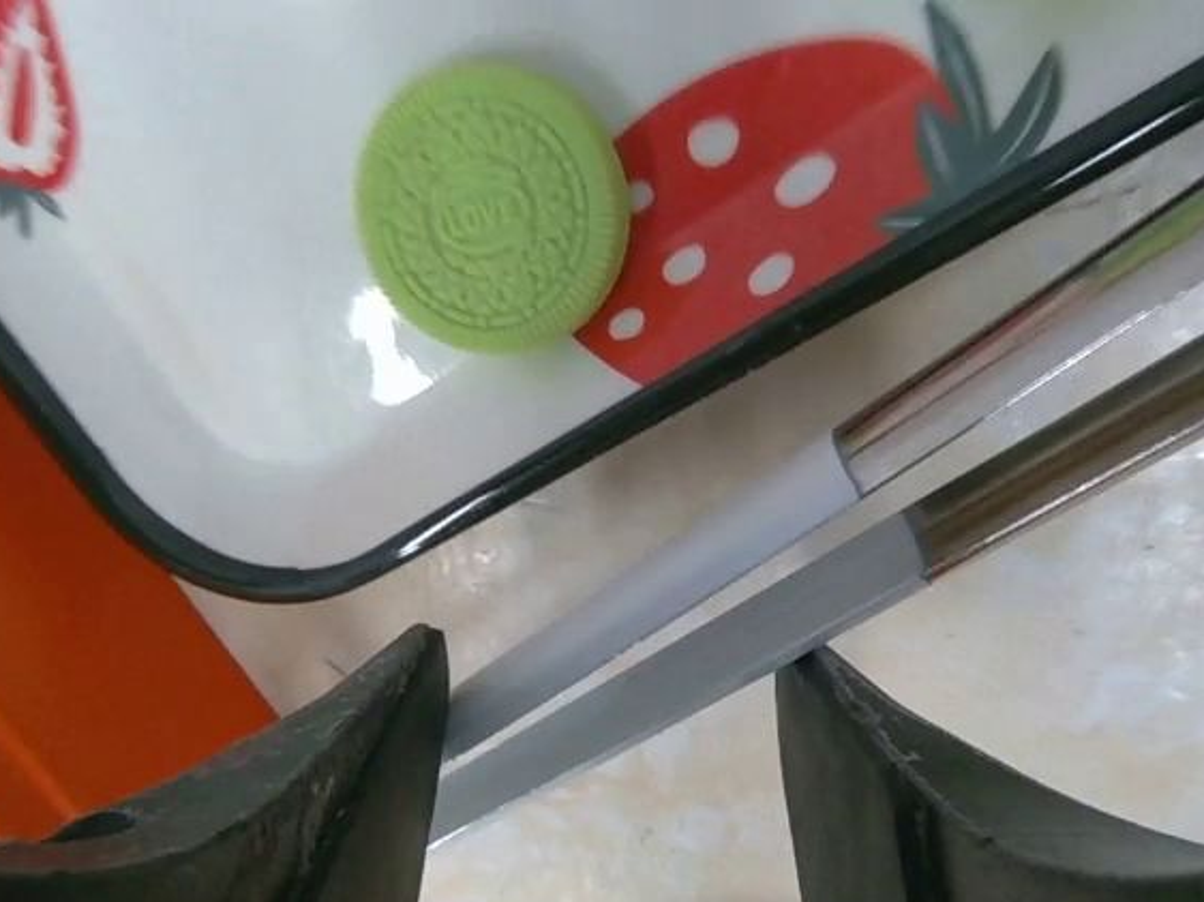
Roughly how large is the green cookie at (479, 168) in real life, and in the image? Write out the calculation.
Real size ≈ 4.5 cm
Edges: (445, 64), (539, 346)
Size in the image = √((539 − 445)² + (346 − 64)²) = 297 px
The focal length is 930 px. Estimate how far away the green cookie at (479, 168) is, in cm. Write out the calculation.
Depth = focal length × real size / size in the image = 930 × 4.5 / 297 = 14.1 cm
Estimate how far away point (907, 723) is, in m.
0.10
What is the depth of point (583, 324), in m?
0.15
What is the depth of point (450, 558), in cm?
18.4
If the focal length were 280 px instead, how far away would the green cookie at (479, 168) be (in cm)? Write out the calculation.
Depth = focal length × real size / size in the image = 280 × 4.5 / 297 = 4.2 cm
